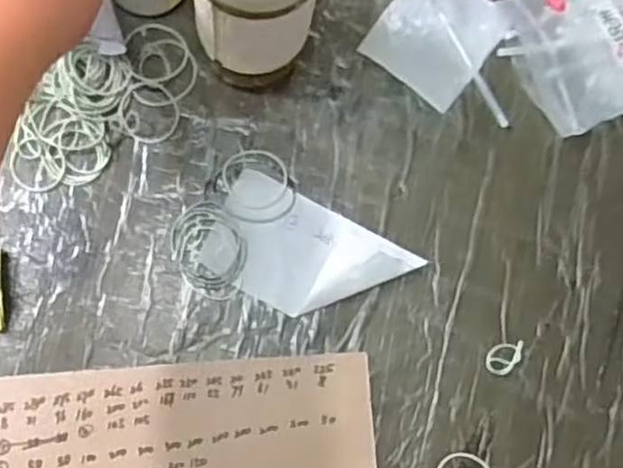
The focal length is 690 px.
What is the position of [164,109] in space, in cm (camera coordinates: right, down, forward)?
(-11.3, -9.1, 52.7)

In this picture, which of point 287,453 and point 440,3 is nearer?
point 287,453

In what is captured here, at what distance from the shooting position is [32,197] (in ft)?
1.65

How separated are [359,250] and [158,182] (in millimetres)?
159

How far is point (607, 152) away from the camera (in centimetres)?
56.0

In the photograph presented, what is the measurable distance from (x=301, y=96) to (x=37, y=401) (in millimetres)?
301

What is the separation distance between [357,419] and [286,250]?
0.14 meters

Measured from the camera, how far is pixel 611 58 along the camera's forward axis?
549mm

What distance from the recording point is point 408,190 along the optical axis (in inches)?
21.21

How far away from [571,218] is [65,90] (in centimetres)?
39.0

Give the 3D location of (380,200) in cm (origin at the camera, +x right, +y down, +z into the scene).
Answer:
(5.0, -2.2, 53.6)

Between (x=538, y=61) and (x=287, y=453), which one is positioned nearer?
(x=287, y=453)

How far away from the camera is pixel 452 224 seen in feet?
1.76

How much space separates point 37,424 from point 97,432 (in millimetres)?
43

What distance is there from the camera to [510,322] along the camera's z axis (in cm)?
52.5

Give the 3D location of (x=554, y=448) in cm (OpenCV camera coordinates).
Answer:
(17.8, 16.0, 50.9)

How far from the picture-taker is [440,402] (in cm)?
50.7

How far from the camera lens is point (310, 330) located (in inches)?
20.00

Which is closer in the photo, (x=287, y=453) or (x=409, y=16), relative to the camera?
(x=287, y=453)

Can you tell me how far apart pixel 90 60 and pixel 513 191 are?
1.087ft

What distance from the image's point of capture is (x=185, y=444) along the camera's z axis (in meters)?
0.48
